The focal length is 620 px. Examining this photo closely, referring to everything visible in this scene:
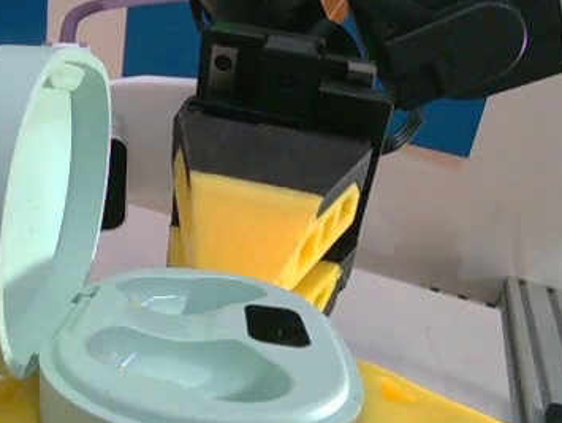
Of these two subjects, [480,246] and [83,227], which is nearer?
[83,227]

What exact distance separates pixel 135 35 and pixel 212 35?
573mm

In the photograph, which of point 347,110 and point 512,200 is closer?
point 347,110

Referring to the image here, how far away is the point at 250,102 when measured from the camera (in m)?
0.210

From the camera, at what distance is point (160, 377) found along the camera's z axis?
7.8 cm

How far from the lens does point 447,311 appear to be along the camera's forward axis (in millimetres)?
660

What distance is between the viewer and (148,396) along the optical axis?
6.8 cm

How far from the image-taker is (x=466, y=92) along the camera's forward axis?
27.2 cm

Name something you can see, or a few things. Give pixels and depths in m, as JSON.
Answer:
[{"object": "smooth mint-green clamshell charging case", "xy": [192, 420], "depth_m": 0.066}]

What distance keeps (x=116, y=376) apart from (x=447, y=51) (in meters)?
0.220

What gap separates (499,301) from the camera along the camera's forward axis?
737mm

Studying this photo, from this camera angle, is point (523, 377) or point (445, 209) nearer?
point (523, 377)

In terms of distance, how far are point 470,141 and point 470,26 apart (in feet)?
1.516

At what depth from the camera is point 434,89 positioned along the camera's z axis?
0.880ft

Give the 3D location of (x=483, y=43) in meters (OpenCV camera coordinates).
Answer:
(0.079, -0.067, 0.255)

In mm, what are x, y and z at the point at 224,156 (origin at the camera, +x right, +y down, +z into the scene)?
(-16, -15, 170)

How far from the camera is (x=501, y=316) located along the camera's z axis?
2.207 ft

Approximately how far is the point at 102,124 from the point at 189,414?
0.205 ft
